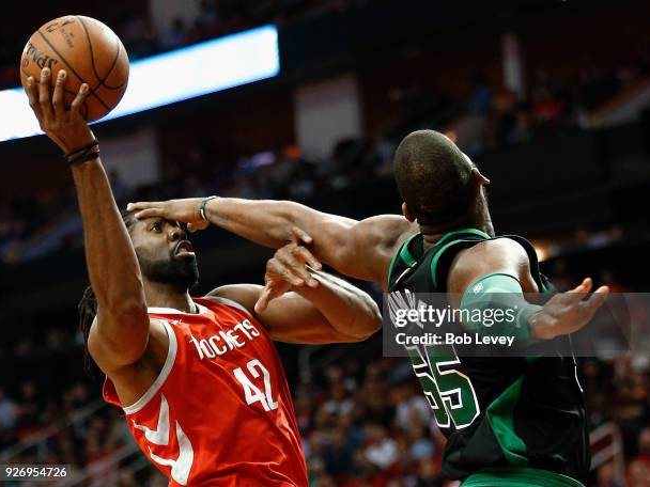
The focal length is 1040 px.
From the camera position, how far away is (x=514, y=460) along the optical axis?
320cm

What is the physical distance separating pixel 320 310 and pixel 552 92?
590 inches

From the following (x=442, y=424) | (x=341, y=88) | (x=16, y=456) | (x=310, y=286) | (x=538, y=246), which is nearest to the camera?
(x=442, y=424)

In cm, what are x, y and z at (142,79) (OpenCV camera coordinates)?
(-422, -380, 2411)

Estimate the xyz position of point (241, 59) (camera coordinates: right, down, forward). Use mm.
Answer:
(-1812, -3983, 22483)

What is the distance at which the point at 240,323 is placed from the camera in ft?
15.7

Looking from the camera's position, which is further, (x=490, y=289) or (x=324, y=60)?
(x=324, y=60)

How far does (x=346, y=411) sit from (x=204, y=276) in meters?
9.56

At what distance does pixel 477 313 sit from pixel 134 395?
1.90 metres

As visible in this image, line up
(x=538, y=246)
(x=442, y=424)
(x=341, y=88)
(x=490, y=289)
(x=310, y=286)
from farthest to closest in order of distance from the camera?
(x=341, y=88), (x=538, y=246), (x=310, y=286), (x=442, y=424), (x=490, y=289)

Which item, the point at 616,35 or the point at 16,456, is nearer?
the point at 16,456

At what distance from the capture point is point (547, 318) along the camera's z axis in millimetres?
2713

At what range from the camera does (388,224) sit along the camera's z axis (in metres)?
3.94

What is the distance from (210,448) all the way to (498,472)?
1493 millimetres

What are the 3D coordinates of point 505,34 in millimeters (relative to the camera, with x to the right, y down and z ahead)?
(3777, -4382, 21832)

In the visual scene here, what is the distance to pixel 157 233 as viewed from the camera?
15.8 feet

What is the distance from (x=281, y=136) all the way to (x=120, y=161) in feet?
13.6

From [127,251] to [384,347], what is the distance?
3.50 ft

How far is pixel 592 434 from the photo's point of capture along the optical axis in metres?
9.81

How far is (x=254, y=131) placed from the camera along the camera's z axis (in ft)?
85.8

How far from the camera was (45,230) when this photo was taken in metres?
25.0

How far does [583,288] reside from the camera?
2632mm
